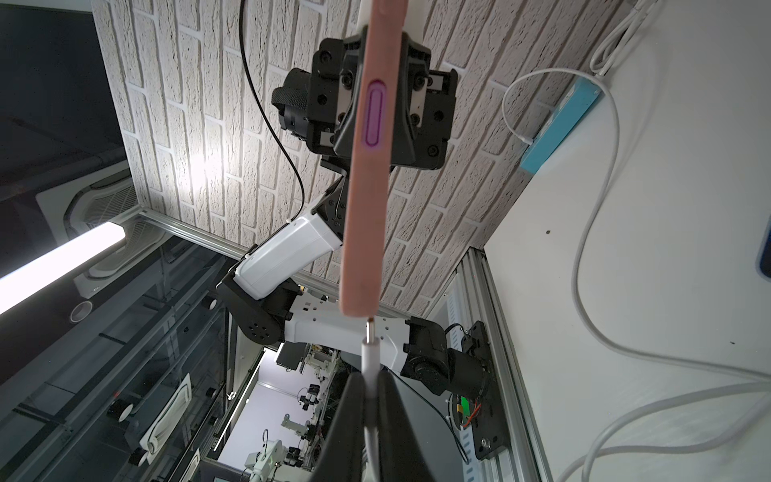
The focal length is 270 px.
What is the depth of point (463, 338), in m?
0.552
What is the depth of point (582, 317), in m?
0.321
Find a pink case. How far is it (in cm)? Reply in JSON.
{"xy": [373, 134], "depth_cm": 7.7}
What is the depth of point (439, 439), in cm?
52.7
